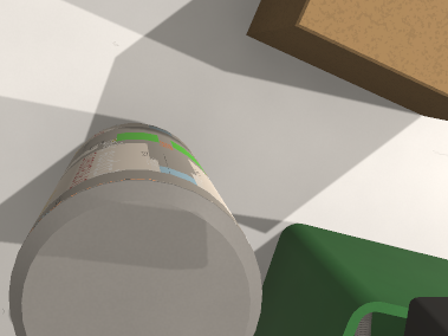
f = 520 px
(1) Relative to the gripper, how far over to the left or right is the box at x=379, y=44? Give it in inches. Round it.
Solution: 3 in right
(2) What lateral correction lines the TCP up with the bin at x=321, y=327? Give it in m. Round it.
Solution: 0.07 m right
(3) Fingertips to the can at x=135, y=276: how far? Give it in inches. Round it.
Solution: 1 in
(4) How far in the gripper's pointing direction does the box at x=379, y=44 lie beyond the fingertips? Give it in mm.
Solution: 81 mm
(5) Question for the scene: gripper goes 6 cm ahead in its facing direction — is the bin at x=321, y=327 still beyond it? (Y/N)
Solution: Y
